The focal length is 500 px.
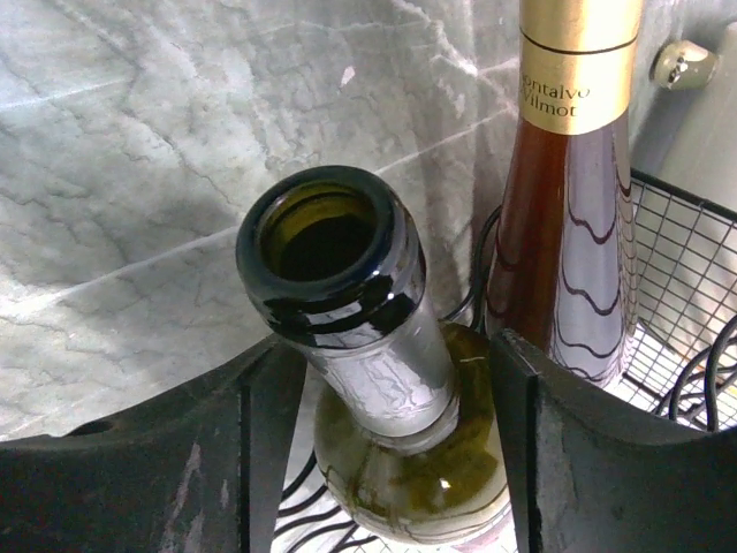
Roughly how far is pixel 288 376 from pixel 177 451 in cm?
5.7

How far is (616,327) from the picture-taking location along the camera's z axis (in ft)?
0.68

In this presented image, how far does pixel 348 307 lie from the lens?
76 millimetres

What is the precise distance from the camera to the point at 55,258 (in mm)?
110

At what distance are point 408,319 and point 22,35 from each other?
0.08 meters

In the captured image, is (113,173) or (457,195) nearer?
(113,173)

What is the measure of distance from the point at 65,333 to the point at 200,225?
39mm

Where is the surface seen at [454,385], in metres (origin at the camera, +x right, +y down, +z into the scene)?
(0.023, 0.029, 0.130)

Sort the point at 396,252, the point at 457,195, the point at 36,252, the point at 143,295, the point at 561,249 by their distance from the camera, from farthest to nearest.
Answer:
the point at 457,195, the point at 561,249, the point at 143,295, the point at 36,252, the point at 396,252

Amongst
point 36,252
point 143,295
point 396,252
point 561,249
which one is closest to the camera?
point 396,252

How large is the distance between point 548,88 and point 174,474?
11.6 cm

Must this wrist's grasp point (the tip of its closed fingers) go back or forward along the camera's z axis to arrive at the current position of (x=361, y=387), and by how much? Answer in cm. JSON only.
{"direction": "back", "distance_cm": 5.0}

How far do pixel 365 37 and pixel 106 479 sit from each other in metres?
0.12

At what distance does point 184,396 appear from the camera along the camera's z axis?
0.09 m

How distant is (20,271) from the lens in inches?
4.21

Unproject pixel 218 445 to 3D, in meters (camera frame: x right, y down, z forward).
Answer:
(-0.025, 0.028, 0.085)

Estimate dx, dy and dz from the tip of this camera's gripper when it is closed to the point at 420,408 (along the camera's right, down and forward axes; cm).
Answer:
(0.3, 1.2, -3.5)

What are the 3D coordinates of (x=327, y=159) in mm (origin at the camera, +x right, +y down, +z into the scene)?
(-11, -34, 146)

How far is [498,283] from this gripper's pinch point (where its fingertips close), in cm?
7.9

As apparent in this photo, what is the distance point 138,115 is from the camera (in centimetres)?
10.5

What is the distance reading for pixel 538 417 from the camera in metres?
0.08

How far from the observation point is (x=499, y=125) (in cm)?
19.6

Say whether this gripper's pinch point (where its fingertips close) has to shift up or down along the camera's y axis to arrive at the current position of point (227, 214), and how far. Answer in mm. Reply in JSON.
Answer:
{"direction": "up", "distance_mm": 34}

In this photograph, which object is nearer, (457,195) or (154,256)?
(154,256)

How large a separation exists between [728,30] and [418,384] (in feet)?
0.96

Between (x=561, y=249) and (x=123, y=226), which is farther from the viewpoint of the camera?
(x=561, y=249)

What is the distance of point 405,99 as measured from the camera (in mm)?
153
